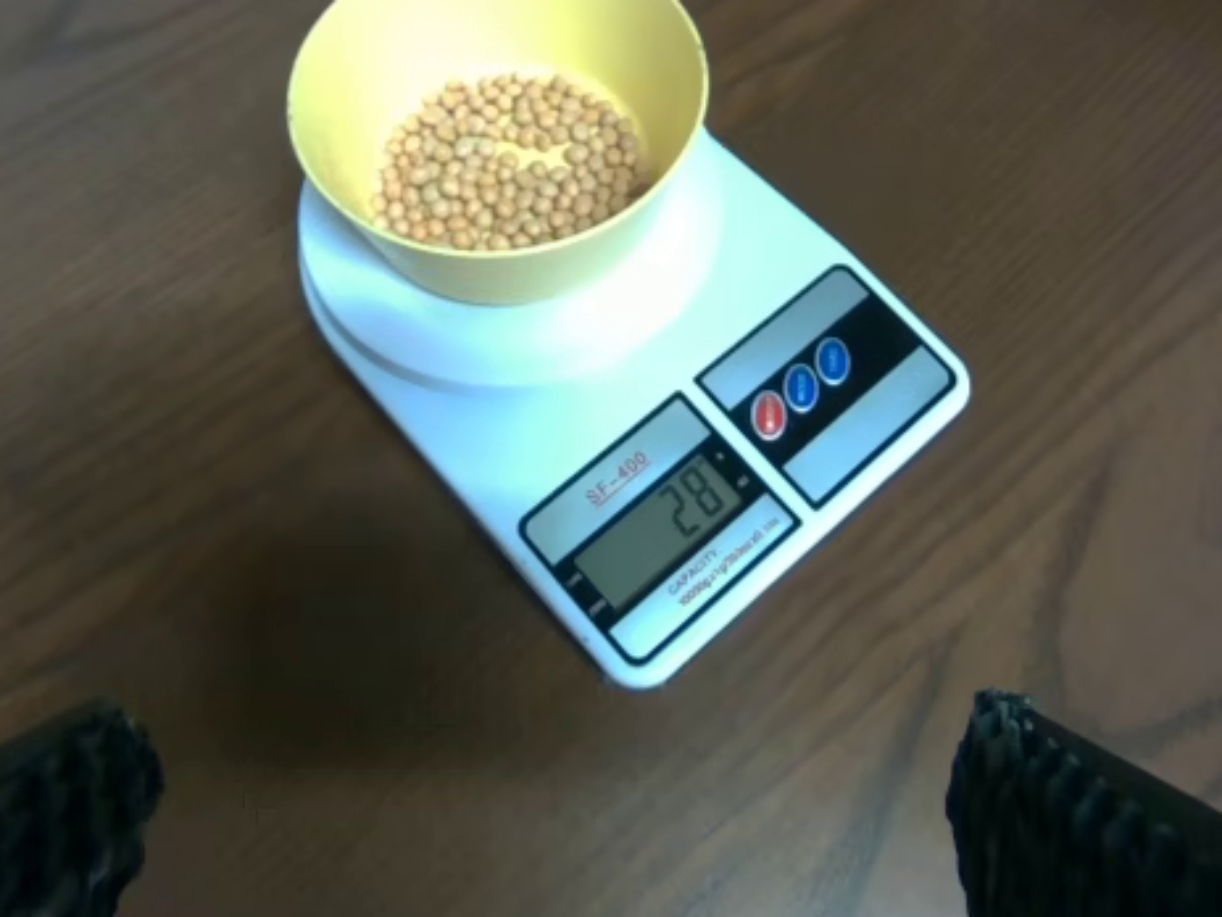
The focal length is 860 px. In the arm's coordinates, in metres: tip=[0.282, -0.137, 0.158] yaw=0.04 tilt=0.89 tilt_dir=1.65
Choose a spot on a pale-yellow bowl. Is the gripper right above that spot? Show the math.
Pale-yellow bowl: pixel (499, 133)
Spot straight below the gripper: (587, 811)
Gap right in the picture: about -0.027 m
Gap up in the picture: about 0.207 m
Picture right, in the arm's axes = (cos(yaw), sin(yaw)) = (cos(0.04), sin(0.04)) = (0.999, 0.040)
Picture up, in the arm's axes = (-sin(yaw), cos(yaw)) = (-0.040, 0.999)
Move = gap right * picture right + gap up * picture up = -0.027 * (0.999, 0.040) + 0.207 * (-0.040, 0.999) = (-0.035, 0.206) m
Goal = tip + move = (0.282, -0.137) + (-0.035, 0.206) = (0.247, 0.069) m
Distance to move = sqrt((-0.035)^2 + 0.206^2) = 0.209 m
Lined up (within 0.02 m)? 0.209 >= 0.02, so no
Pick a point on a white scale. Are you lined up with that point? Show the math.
White scale: pixel (736, 480)
Spot straight below the gripper: (587, 811)
Gap right in the picture: about 0.046 m
Gap up in the picture: about 0.093 m
Picture right, in the arm's axes = (cos(yaw), sin(yaw)) = (cos(0.04), sin(0.04)) = (0.999, 0.040)
Picture up, in the arm's axes = (-sin(yaw), cos(yaw)) = (-0.040, 0.999)
Move = gap right * picture right + gap up * picture up = 0.046 * (0.999, 0.040) + 0.093 * (-0.040, 0.999) = (0.042, 0.095) m
Goal = tip + move = (0.282, -0.137) + (0.042, 0.095) = (0.324, -0.042) m
Distance to move = sqrt(0.042^2 + 0.095^2) = 0.104 m
Lined up (within 0.02 m)? 0.104 >= 0.02, so no
